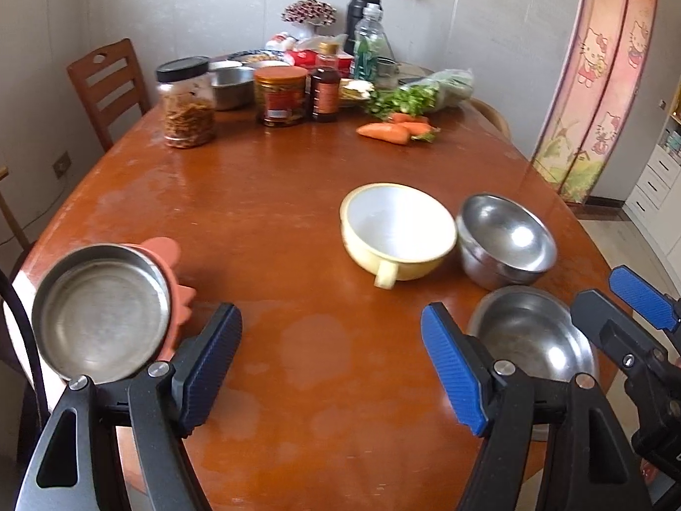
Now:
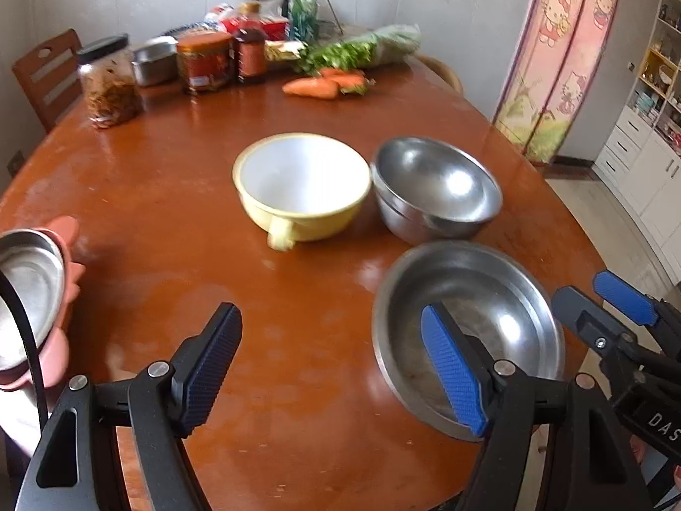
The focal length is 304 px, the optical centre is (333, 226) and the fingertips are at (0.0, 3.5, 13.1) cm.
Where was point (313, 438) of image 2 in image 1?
[408, 444]
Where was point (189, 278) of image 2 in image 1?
[296, 307]
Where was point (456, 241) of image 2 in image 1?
[521, 287]
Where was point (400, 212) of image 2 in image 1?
[479, 259]
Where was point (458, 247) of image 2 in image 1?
[523, 292]
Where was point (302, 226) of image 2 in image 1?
[404, 269]
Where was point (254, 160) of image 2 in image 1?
[355, 204]
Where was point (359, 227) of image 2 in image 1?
[442, 269]
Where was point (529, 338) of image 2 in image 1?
[570, 366]
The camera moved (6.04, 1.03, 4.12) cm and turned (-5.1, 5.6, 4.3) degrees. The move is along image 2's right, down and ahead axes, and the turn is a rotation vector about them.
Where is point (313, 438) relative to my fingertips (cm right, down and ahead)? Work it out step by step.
Match in image 1: (408, 444)
Lens distortion: too large to triangulate
Estimated depth ≈ 15.1 cm
Right of the camera ≈ -1.3 cm
Down from the camera ≈ 12.8 cm
From the fingertips = (right, down, depth) - fingertips = (-1.3, 12.8, 15.1) - (0.0, 3.5, 13.1) = (-1.3, 9.3, 2.0) cm
Would the fingertips close on that exact spot? no
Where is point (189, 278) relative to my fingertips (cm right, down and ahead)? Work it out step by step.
Match in image 1: (296, 307)
Lens distortion: too large to triangulate
Estimated depth ≈ 21.9 cm
Right of the camera ≈ -11.4 cm
Down from the camera ≈ 4.1 cm
From the fingertips = (right, down, depth) - fingertips = (-11.4, 4.1, 21.9) - (0.0, 3.5, 13.1) = (-11.4, 0.6, 8.8) cm
Would the fingertips close on that exact spot? no
